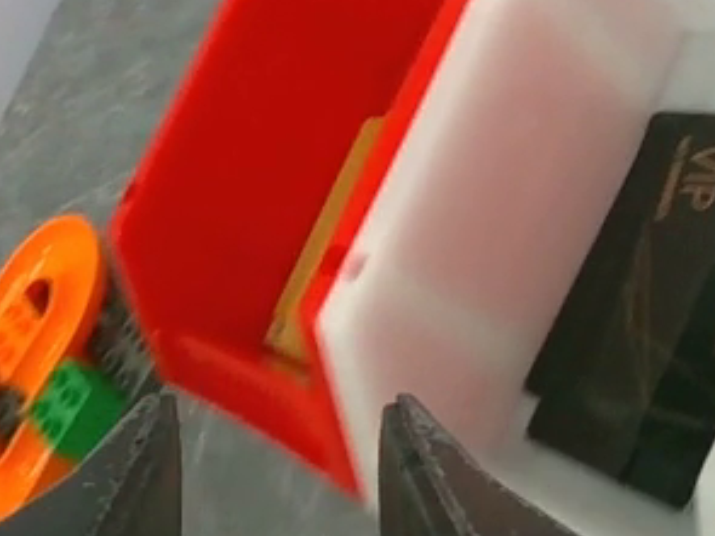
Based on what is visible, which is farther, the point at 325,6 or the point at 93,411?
the point at 93,411

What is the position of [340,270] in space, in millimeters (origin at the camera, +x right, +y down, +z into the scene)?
(-5, 1, 270)

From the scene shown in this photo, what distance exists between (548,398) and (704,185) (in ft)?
0.243

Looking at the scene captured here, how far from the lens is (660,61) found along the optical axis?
0.321m

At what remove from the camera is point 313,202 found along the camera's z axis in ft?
1.287

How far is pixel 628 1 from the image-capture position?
0.304 meters

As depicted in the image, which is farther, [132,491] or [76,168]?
[76,168]

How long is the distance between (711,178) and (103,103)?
37.2 centimetres

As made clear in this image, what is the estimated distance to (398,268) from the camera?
272 millimetres

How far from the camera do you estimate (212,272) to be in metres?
0.373

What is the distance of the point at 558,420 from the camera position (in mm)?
299

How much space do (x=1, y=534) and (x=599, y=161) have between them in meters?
0.251

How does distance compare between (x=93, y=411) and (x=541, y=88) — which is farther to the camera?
(x=93, y=411)

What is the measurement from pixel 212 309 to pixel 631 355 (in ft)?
0.500

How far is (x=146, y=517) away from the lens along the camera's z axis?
107 millimetres

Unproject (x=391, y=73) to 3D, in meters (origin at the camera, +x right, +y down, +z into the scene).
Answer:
(0.012, -0.072, 0.396)

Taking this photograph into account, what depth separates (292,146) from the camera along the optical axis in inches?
15.09

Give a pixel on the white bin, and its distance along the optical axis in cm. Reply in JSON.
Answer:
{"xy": [510, 149], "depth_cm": 28.9}
